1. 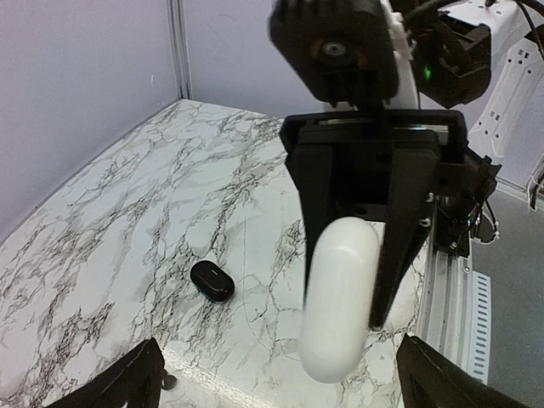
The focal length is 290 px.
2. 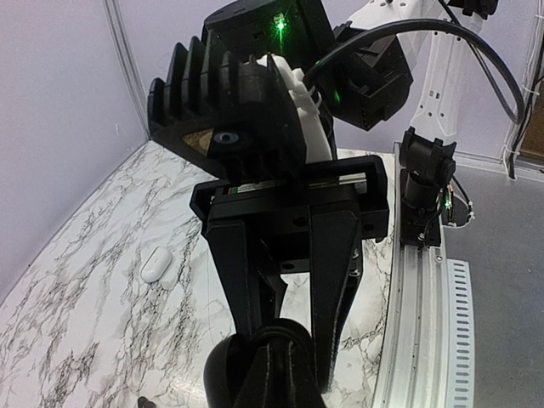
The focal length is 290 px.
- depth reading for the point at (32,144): 48 centimeters
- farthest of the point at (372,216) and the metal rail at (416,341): the metal rail at (416,341)
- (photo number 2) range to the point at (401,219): 45 centimeters
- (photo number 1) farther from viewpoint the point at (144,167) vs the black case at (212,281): the point at (144,167)
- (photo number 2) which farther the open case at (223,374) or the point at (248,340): the point at (248,340)
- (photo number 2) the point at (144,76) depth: 72 centimeters
